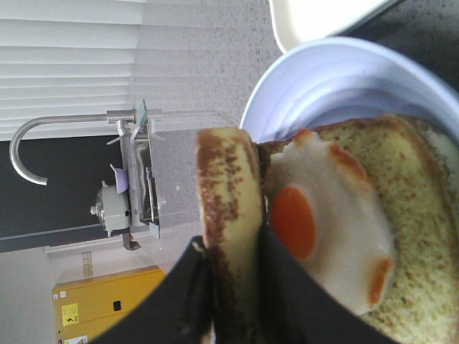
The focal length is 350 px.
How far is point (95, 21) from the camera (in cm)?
86.6
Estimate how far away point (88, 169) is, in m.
2.015
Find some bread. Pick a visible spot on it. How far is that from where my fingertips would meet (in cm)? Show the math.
Where the fingertips would meet: pixel (236, 260), depth ≈ 11.7 cm
Bread: pixel (228, 175), depth ≈ 9.9 cm
Ahead = object depth − fingertip depth = 9.9 − 11.7 = -1.8 cm
Right of the fingertips ≈ -0.3 cm
Down from the fingertips ≈ -2.9 cm
Total distance = √(ahead² + right² + down²) = √((-1.8)² + (-0.3)² + (-2.9)²) = 3.4 cm
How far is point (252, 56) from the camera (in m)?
0.303
